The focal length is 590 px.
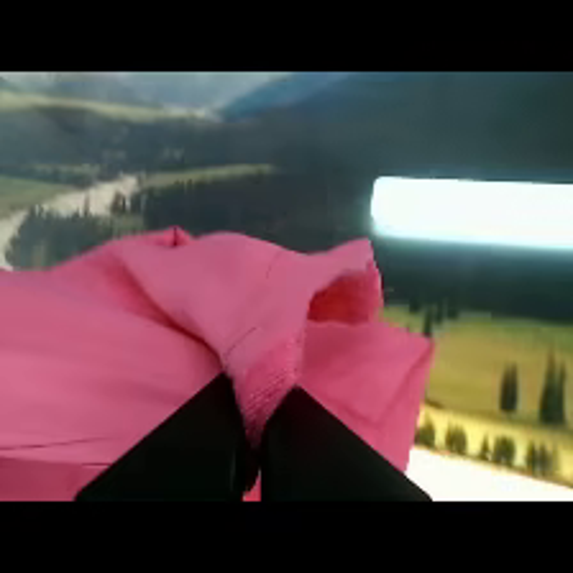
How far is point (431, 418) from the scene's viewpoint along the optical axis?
1.296ft
